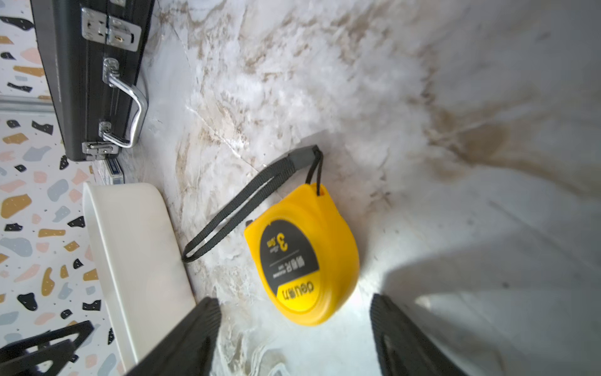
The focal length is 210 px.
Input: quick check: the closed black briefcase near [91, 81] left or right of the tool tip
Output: left
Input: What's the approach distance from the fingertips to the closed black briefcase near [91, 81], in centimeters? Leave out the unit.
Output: 18.7
